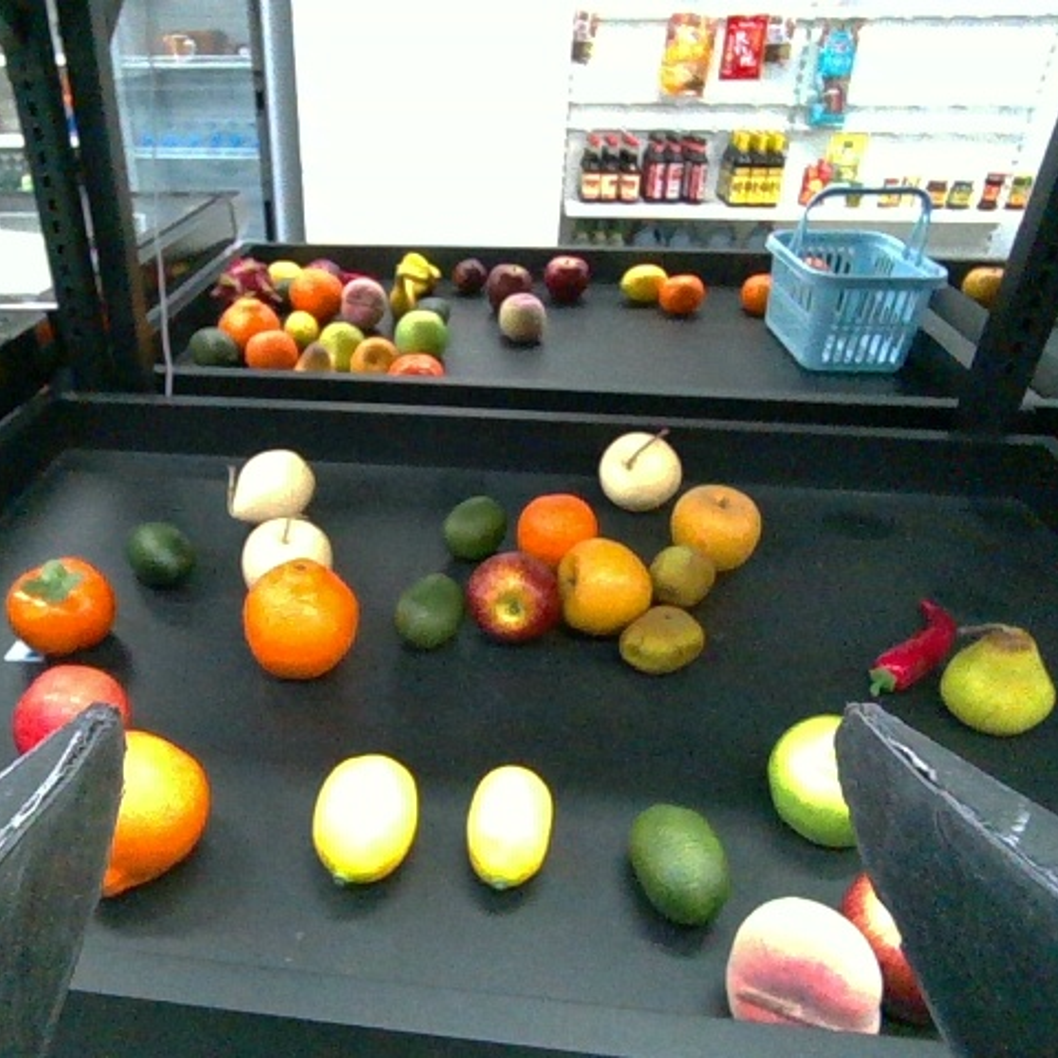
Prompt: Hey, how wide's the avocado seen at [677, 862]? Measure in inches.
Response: about 2.3 inches

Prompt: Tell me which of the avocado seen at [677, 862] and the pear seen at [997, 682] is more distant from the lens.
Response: the pear

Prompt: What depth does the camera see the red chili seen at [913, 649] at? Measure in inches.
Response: about 28.4 inches

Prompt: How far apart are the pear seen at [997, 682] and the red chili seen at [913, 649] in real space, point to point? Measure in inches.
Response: about 3.1 inches

